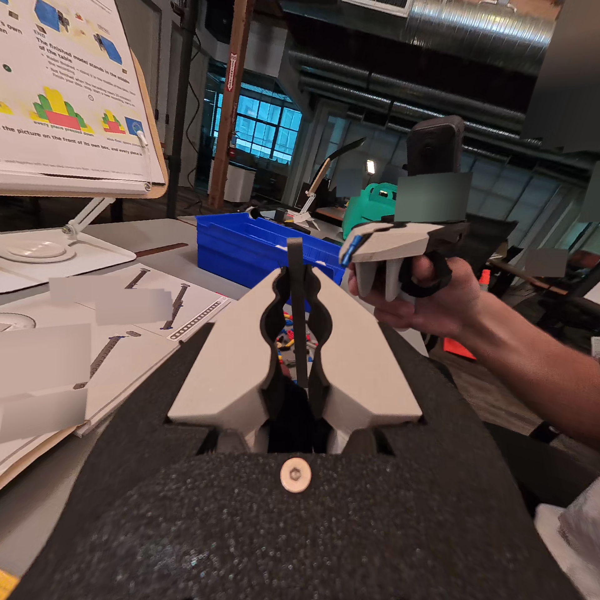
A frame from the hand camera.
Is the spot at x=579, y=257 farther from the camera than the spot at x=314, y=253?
yes
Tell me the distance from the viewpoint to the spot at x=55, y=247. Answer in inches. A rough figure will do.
16 inches
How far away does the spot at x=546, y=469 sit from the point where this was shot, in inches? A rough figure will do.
13 inches
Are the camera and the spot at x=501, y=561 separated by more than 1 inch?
yes
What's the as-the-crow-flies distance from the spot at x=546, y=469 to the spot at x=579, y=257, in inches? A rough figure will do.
200 inches
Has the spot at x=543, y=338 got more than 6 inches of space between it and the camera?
yes
